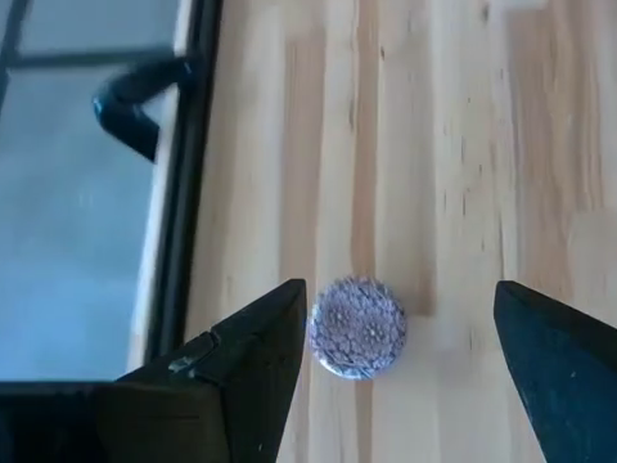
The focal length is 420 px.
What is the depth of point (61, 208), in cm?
136.1
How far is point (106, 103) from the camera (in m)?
0.319
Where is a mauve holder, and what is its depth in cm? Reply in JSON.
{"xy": [357, 327], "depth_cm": 25.3}
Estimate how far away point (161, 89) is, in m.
0.333
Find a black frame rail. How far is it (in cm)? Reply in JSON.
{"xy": [184, 180], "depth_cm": 32.7}
